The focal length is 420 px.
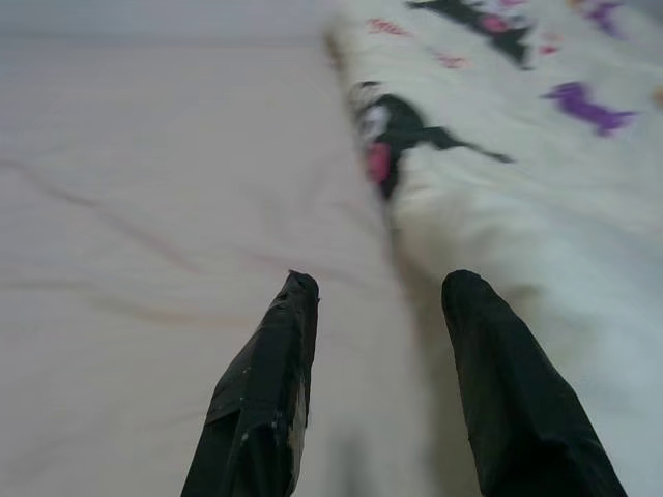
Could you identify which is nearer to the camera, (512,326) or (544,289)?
(512,326)

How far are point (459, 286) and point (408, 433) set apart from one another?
0.168 m

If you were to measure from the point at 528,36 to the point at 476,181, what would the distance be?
43.0cm

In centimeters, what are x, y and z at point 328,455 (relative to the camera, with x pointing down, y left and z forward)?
(11.3, 0.5, 22.8)

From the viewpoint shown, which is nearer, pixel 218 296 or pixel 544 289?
pixel 544 289

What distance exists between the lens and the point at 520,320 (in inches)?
3.18

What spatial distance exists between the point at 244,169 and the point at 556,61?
0.477 metres

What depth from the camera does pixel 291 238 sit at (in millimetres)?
361

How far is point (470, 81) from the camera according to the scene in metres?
0.514

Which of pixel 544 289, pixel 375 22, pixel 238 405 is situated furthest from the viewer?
pixel 375 22

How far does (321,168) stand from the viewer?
0.440 metres

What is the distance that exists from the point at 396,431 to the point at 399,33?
0.525 metres

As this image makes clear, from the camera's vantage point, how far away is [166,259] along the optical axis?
0.335m

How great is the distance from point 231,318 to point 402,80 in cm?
33.9

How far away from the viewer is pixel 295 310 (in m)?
0.086

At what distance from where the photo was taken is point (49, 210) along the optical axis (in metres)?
0.372

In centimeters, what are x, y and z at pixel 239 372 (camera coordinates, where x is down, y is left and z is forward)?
(2.1, 1.7, 7.1)

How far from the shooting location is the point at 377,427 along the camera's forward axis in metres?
0.241

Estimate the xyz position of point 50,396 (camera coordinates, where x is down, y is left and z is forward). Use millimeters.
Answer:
(87, 170, 246)

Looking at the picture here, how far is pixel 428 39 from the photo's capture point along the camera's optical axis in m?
0.583

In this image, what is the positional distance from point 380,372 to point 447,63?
0.439 meters

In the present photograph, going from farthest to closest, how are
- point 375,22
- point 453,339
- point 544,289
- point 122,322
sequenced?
1. point 375,22
2. point 122,322
3. point 544,289
4. point 453,339

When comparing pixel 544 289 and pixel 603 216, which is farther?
pixel 603 216
